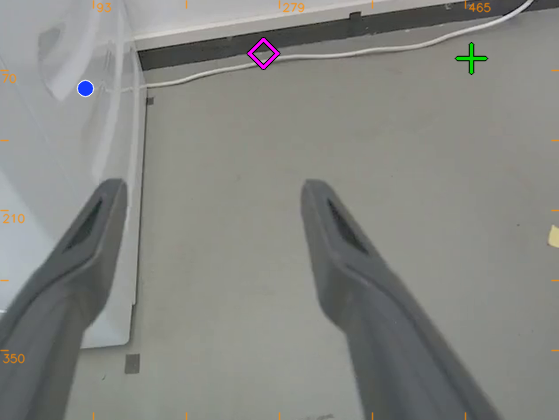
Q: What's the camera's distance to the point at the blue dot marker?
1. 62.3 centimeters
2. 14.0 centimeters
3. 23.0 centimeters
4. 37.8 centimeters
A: 4. 37.8 centimeters
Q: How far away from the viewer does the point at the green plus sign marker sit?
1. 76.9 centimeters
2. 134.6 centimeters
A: 1. 76.9 centimeters
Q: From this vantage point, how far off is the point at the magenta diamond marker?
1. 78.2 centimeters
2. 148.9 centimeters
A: 1. 78.2 centimeters
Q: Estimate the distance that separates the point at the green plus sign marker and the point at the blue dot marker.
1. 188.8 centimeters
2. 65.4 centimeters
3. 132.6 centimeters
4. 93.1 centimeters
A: 2. 65.4 centimeters
